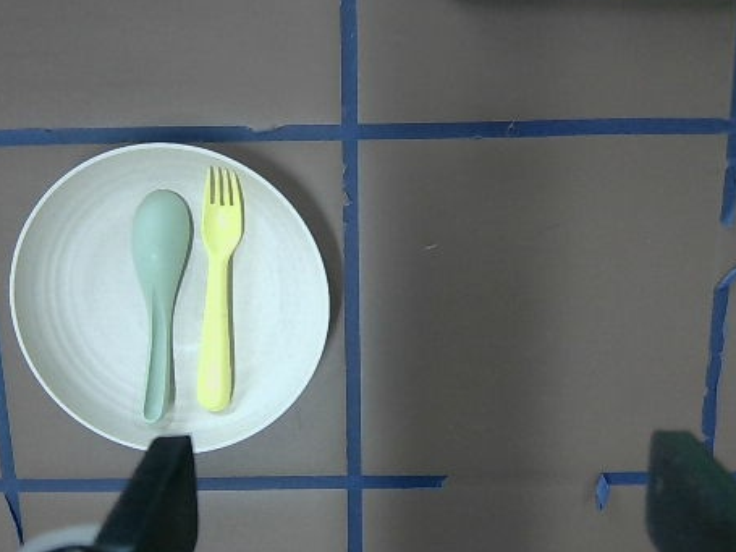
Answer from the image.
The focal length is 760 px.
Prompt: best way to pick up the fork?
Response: Close the gripper across the middle of its handle and lift straight up.

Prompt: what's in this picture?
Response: A white plate holding a light green spoon and a yellow fork sits on a grey-brown surface marked with blue tape, with dark gripper fingers at the bottom edge.

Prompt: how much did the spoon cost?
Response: Can't tell from the photo.

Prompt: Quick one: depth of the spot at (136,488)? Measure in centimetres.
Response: 12.1

